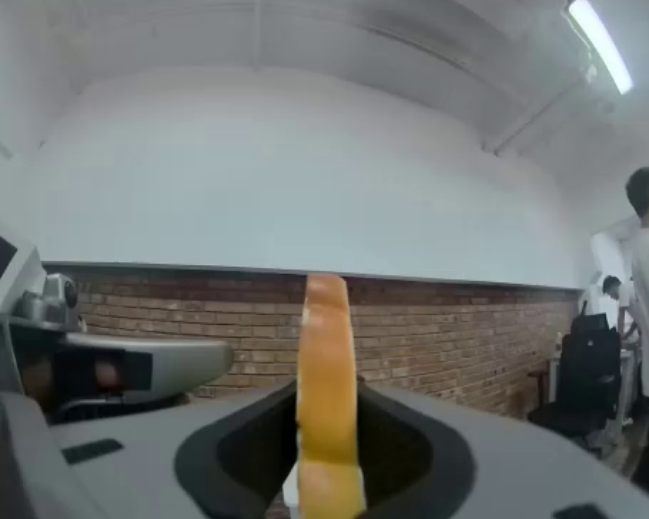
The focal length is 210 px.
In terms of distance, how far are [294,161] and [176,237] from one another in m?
0.70

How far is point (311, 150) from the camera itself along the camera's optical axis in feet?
3.85

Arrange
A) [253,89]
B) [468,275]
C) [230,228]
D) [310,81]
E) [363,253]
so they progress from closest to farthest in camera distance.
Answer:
[230,228] < [363,253] < [468,275] < [253,89] < [310,81]

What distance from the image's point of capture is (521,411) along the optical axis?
1.07 meters

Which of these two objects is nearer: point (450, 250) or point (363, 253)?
point (363, 253)

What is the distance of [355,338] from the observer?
1.03 meters

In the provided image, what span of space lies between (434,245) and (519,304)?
42.93 inches

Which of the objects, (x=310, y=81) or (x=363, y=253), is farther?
(x=310, y=81)

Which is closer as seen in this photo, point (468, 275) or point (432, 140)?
point (468, 275)

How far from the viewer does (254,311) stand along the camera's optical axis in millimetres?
974

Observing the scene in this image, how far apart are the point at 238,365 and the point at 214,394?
0.18 metres

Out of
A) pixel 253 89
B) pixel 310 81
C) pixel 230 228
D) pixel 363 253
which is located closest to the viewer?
pixel 230 228

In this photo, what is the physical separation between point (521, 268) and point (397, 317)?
3.823 ft

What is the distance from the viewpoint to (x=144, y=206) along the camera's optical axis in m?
0.88

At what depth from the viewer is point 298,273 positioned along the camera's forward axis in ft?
3.16

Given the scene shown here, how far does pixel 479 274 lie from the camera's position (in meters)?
1.17

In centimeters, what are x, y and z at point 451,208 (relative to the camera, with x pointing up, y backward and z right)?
(34.9, -128.2, 83.1)

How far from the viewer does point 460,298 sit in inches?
48.56

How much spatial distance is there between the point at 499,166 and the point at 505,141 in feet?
0.80

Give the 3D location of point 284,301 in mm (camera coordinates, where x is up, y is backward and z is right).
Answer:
(-201, -1016, -194)

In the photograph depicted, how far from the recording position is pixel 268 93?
126.4 cm

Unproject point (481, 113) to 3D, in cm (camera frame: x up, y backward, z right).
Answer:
(154.3, -168.7, 156.5)

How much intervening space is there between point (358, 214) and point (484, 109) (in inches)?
78.73
